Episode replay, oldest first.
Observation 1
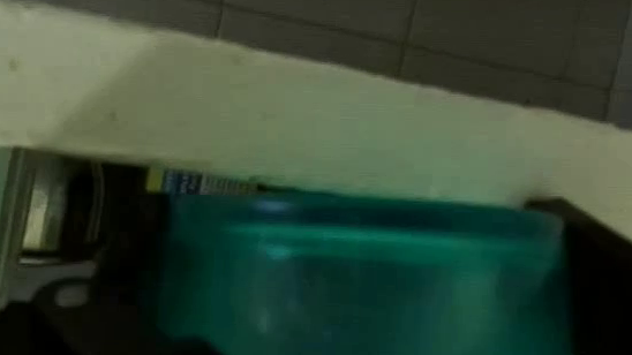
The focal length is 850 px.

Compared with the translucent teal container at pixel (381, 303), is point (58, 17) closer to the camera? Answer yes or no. yes
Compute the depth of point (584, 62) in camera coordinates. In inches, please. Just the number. 20.0
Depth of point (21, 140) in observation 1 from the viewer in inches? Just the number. 4.8
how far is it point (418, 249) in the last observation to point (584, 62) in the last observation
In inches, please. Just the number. 15.5
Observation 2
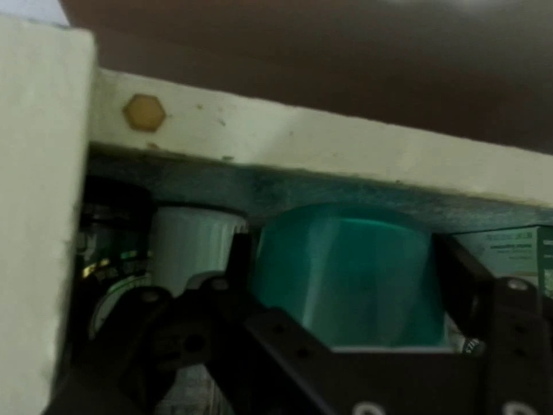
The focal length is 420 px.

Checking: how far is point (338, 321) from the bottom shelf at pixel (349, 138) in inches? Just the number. 2.5
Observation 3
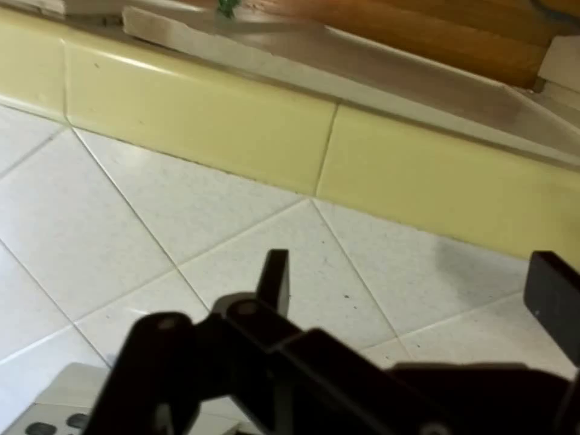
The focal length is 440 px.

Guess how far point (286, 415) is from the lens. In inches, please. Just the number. 3.9
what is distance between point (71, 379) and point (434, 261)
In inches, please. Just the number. 10.1
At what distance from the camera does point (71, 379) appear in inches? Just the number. 12.4
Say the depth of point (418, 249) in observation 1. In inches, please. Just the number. 5.8
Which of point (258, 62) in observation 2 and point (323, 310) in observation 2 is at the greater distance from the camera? point (258, 62) in observation 2
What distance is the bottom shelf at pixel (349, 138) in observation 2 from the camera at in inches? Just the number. 5.7
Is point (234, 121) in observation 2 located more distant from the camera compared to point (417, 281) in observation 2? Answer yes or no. no
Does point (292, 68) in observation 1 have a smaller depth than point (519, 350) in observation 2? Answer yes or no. no
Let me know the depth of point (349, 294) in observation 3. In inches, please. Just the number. 11.4
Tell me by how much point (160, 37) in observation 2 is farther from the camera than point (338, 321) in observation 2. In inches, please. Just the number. 7.5
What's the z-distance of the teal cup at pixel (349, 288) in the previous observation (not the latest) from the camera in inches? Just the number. 6.0
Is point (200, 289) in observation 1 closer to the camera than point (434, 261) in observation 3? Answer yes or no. yes
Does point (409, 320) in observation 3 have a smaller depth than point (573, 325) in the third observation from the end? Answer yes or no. no
